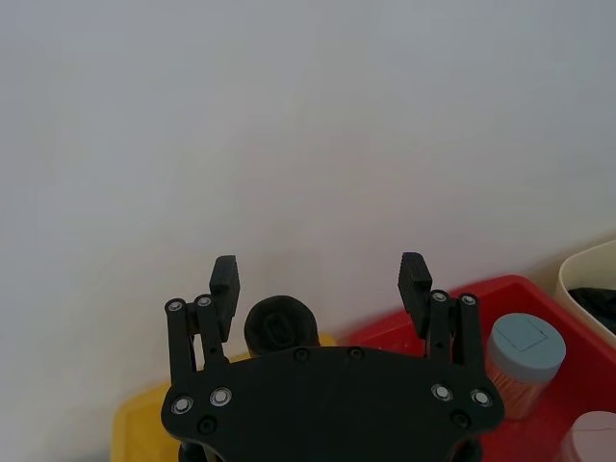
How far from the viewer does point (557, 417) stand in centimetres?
31.3

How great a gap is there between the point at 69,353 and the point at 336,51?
0.888 feet

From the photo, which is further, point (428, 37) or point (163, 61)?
point (428, 37)

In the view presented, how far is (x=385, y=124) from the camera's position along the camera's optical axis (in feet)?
0.77

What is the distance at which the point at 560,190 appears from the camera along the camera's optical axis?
1.043ft

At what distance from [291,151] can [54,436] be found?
307 mm

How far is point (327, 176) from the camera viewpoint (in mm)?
246

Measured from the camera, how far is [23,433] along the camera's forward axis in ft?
0.99

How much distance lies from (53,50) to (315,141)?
13.7 cm

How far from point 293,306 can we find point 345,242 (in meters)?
0.08

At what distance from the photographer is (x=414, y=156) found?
0.834ft

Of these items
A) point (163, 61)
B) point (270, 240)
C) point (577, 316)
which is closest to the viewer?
point (163, 61)

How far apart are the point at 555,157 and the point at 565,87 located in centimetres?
5.6

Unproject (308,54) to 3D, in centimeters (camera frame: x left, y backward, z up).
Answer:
(-0.1, -20.0, 9.5)

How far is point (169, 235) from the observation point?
239mm

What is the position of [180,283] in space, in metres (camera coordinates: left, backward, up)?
(0.088, -0.262, -0.035)

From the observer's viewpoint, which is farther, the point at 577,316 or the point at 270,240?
the point at 577,316

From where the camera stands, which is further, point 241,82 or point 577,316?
point 577,316

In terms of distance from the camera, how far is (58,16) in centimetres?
16.5

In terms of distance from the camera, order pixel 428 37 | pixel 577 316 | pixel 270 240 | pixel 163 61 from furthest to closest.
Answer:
pixel 577 316 > pixel 270 240 > pixel 428 37 > pixel 163 61

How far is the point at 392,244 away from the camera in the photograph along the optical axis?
0.30 metres

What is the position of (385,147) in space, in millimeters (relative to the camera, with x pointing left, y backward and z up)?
(-51, -244, 55)

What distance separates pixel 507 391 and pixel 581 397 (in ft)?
0.22
